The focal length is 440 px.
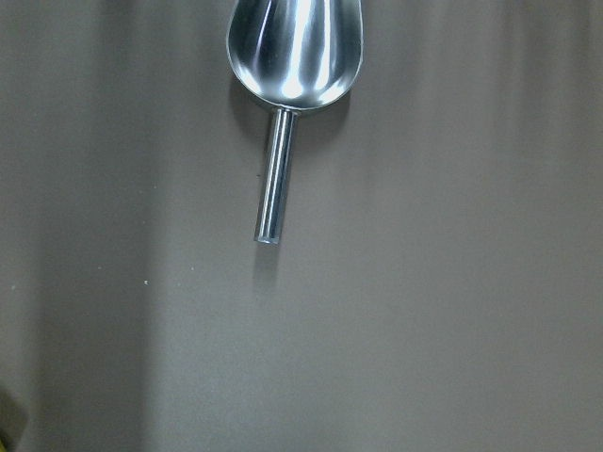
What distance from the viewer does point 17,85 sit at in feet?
1.05

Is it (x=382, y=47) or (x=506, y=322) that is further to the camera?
(x=506, y=322)

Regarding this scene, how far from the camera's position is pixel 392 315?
14.40 inches

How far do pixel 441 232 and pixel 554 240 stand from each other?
10.5 cm

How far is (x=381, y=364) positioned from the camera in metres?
0.37

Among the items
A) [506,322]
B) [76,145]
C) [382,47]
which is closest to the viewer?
[76,145]

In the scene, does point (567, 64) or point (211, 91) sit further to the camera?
point (567, 64)

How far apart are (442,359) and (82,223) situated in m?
0.31

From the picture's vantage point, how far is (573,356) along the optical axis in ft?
1.28

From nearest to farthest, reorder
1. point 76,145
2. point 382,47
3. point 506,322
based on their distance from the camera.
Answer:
point 76,145 < point 382,47 < point 506,322

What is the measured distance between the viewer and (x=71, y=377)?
33.5cm

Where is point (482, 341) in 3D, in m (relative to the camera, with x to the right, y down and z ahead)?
(0.156, 0.101, 0.377)

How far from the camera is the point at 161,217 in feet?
1.11

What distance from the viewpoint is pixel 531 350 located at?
0.38 metres

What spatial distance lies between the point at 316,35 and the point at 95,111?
0.572 feet

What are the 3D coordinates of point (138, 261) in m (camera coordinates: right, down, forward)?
(-0.128, 0.028, 0.337)

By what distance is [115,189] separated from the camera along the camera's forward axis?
333 millimetres

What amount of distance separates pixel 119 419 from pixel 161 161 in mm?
205

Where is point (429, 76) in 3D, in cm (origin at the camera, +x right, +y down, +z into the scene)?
(10.4, -12.2, 36.0)

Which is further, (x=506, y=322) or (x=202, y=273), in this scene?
(x=506, y=322)

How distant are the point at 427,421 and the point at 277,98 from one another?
295 mm

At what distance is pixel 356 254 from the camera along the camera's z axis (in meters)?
0.36

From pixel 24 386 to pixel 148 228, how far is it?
0.15 m
